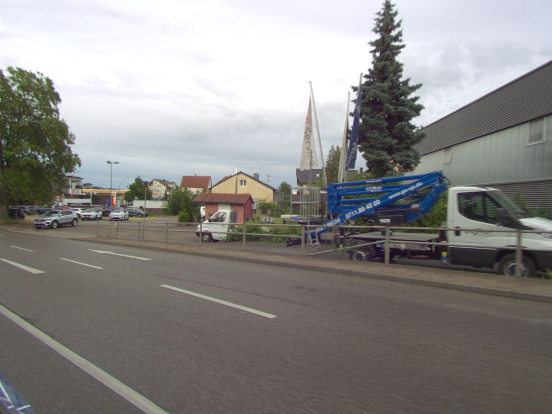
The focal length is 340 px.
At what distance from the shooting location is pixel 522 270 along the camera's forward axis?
7.50m

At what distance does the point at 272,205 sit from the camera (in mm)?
61470

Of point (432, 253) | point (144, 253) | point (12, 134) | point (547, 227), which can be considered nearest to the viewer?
point (547, 227)

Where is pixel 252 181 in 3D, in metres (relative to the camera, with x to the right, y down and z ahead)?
(-4.43, -4.71, 64.69)

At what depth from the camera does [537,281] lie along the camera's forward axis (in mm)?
6049

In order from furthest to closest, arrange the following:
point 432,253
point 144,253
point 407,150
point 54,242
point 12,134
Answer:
point 12,134
point 54,242
point 407,150
point 144,253
point 432,253

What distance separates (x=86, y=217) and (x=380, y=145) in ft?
135

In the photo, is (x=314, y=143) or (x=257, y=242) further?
(x=257, y=242)

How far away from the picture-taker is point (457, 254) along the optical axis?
8.31 m

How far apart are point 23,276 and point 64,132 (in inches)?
1282

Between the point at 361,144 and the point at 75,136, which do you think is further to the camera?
the point at 75,136

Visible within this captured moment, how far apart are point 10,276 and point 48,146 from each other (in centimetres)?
3400

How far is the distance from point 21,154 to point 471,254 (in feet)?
127

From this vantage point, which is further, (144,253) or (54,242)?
(54,242)

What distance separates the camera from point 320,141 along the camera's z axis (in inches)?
672

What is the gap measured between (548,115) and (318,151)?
912cm

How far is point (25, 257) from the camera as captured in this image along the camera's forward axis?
1145cm

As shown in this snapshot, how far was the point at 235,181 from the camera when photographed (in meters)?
64.9

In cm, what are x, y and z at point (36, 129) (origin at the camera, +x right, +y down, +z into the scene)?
(-2437, -768, 3447)

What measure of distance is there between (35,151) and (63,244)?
859 inches

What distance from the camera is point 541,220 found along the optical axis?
24.5 feet

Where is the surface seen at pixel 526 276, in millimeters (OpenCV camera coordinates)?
(5369, 1455, 7508)

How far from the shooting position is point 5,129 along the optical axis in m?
33.4
